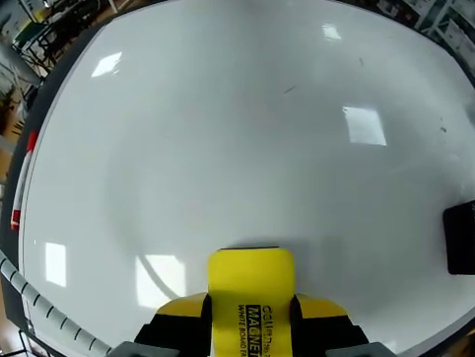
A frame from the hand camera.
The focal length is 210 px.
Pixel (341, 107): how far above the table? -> 0.0 in
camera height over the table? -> 5.7 in
